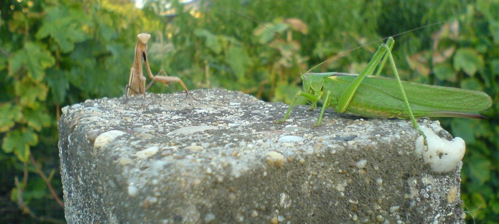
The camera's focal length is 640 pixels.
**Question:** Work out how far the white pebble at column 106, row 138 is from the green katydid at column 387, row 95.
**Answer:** 80 mm

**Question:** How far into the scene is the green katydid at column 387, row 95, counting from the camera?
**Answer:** 185 mm

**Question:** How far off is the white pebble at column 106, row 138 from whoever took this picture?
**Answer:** 164 mm

